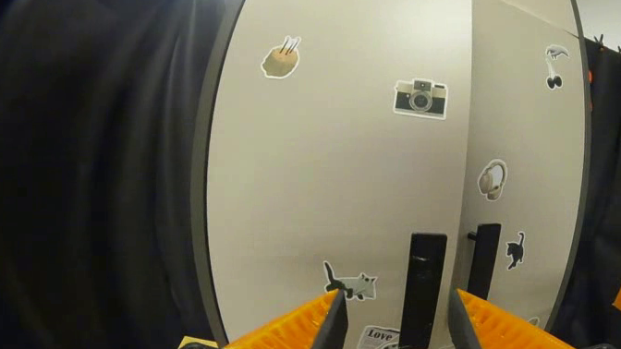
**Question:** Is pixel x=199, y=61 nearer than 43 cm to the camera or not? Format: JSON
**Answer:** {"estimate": false}

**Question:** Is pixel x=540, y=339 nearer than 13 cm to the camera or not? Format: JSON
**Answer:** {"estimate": true}

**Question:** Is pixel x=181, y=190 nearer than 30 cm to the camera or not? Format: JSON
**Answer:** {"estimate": false}

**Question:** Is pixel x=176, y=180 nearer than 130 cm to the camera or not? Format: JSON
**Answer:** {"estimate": true}

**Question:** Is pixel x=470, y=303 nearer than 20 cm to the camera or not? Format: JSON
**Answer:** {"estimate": true}

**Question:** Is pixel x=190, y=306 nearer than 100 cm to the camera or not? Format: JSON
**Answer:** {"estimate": true}

